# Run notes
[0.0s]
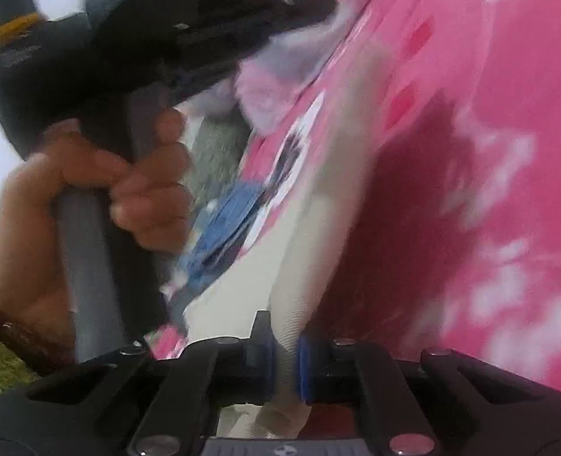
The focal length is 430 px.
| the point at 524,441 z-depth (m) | 0.05 |
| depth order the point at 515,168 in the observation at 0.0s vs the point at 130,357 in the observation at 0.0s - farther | point at 515,168 in the observation at 0.0s |
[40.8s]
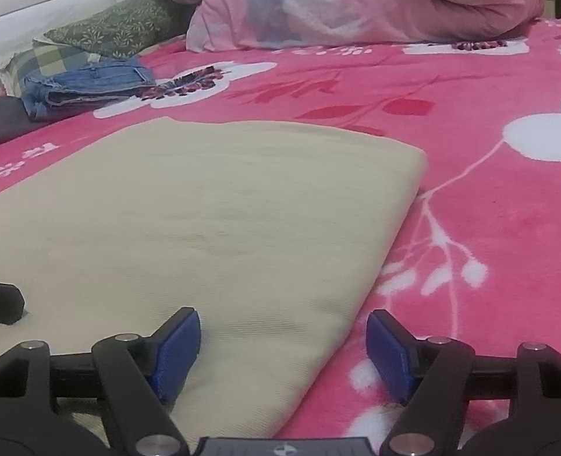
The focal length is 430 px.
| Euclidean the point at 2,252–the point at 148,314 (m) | 0.10 |
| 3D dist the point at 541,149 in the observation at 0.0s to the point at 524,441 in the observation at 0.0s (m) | 0.15 |
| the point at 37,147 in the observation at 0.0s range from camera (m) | 0.16 |
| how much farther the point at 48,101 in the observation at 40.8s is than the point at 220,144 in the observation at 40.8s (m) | 0.27 |
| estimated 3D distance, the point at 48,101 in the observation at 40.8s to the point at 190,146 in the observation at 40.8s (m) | 0.40 |
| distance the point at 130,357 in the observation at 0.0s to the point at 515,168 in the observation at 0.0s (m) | 0.17 |
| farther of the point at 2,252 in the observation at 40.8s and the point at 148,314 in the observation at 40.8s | point at 2,252 in the observation at 40.8s |
